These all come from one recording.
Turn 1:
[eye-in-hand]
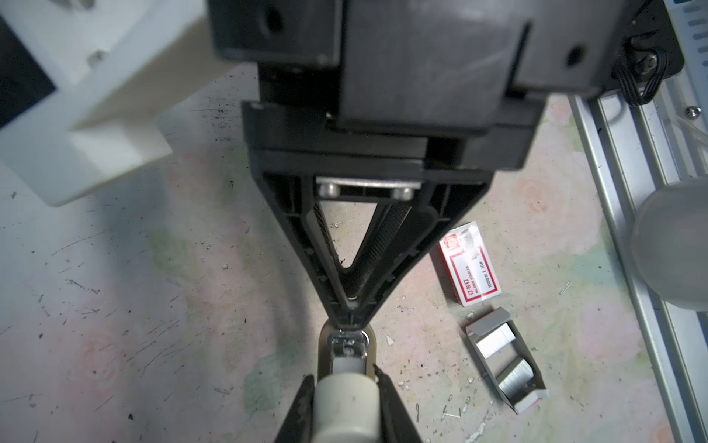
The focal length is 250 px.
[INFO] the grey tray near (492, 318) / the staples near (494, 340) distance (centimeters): 1.7
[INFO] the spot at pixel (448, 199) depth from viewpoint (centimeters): 7.2
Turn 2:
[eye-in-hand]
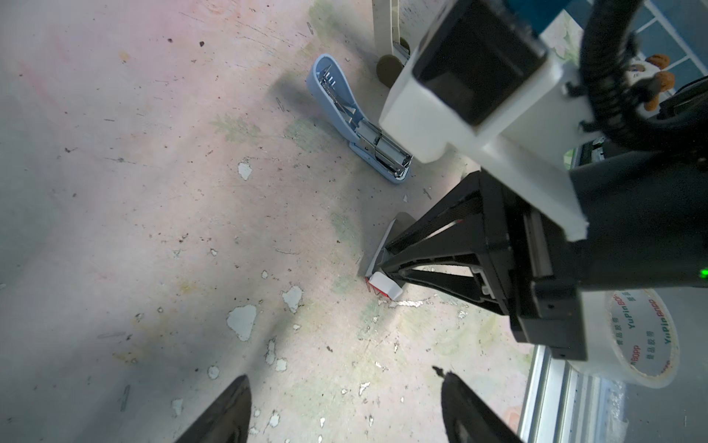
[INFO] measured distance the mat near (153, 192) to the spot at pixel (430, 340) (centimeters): 22.8
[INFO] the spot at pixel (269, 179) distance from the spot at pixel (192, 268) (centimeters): 7.8
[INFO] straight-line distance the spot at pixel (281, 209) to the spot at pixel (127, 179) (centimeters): 9.6
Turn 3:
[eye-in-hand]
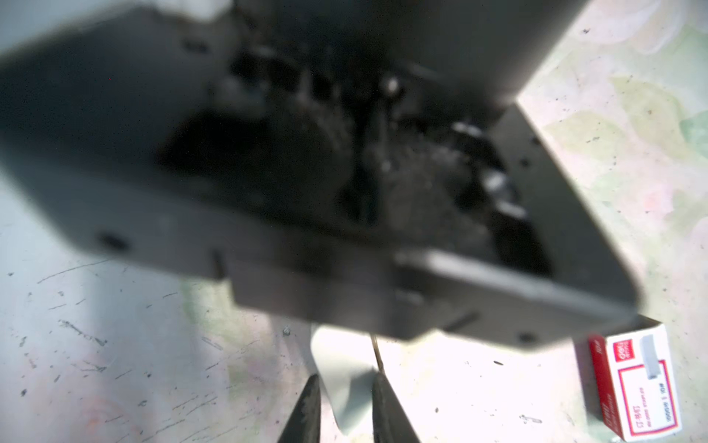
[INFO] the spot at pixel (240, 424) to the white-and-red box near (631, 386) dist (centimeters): 20.5
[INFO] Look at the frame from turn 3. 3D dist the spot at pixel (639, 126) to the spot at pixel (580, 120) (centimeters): 3.1
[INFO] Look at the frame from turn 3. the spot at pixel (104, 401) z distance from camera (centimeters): 13.8
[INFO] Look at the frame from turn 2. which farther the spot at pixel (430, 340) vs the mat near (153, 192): spot at pixel (430, 340)
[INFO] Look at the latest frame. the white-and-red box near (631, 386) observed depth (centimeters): 12.4
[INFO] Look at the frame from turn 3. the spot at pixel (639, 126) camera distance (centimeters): 13.3
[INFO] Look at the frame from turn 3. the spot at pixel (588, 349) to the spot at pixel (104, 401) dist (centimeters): 27.1
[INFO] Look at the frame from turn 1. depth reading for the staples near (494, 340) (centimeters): 18.1
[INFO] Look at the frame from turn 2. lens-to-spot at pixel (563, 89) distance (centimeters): 7.5
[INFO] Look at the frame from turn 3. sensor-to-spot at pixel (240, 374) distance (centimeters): 13.8
